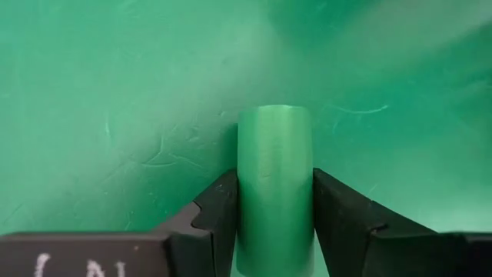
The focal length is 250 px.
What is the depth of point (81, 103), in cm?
9.4
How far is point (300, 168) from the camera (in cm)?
9.0
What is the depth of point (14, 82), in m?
0.088
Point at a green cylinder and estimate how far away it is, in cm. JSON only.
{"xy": [274, 135], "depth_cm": 8.9}
